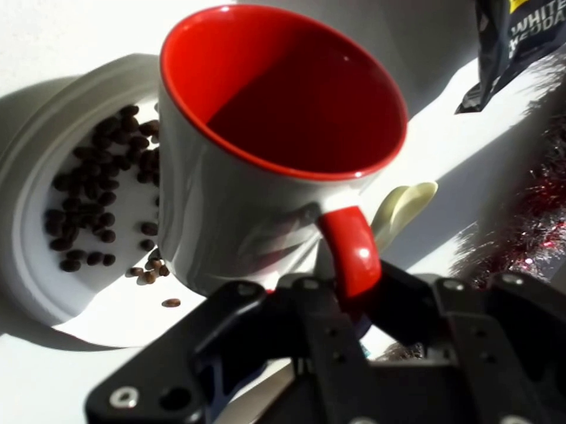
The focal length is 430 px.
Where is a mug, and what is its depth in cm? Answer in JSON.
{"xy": [269, 135], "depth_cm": 18.6}
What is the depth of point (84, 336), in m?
0.315
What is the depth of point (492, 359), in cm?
8.8
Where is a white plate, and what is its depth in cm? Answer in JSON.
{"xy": [5, 218], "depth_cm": 22.6}
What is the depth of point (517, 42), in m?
0.250
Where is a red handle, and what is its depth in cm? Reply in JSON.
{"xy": [352, 251], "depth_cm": 12.9}
